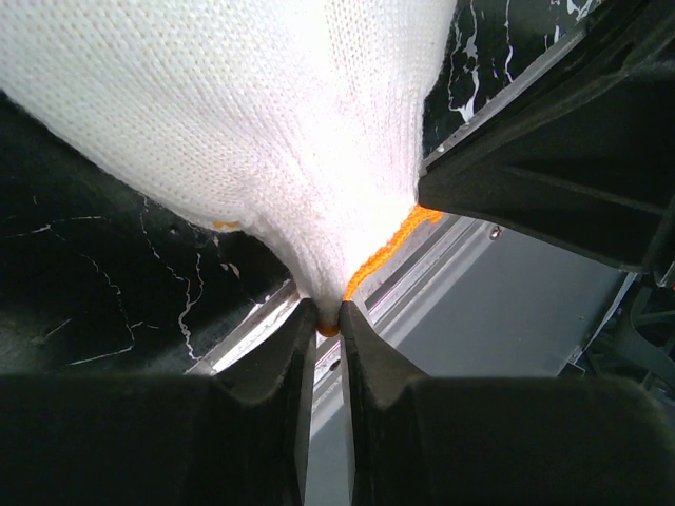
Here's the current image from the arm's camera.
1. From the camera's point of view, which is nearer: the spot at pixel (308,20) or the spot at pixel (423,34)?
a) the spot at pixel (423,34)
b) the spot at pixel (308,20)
b)
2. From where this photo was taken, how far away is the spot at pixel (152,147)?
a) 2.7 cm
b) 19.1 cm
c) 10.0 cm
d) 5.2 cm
c)
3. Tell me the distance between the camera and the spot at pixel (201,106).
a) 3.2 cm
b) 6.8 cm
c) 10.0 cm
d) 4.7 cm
c)
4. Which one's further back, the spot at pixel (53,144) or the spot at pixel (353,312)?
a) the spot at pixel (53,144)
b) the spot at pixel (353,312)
b)
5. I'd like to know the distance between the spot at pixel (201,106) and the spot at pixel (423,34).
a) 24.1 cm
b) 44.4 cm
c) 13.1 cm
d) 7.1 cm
d)
